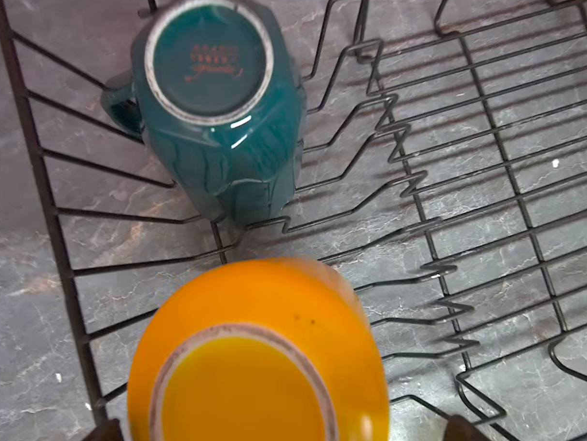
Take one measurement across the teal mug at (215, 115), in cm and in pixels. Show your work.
Real size ≈ 6.3 cm
Endpoints: (163, 165), (287, 49)
Apparent size = √((287 − 163)² + (165 − 49)²) = 170 px
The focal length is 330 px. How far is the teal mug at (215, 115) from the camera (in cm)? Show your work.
Depth = focal length × real size / apparent size = 330 × 6.3 / 170 = 12.2 cm
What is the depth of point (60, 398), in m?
0.23
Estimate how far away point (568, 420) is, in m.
0.26
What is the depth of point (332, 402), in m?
0.08
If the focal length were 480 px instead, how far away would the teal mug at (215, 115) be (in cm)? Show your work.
Depth = focal length × real size / apparent size = 480 × 6.3 / 170 = 17.8 cm
